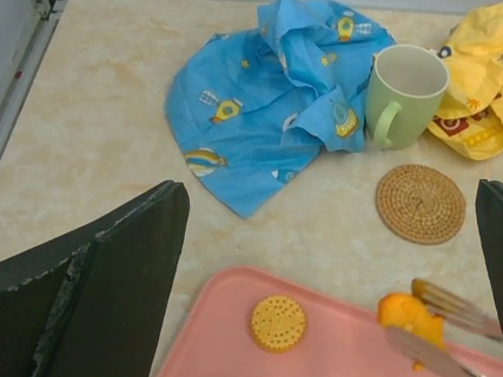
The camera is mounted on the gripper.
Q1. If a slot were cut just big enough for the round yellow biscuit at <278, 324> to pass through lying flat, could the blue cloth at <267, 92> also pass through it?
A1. no

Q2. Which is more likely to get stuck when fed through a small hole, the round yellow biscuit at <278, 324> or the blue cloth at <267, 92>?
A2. the blue cloth

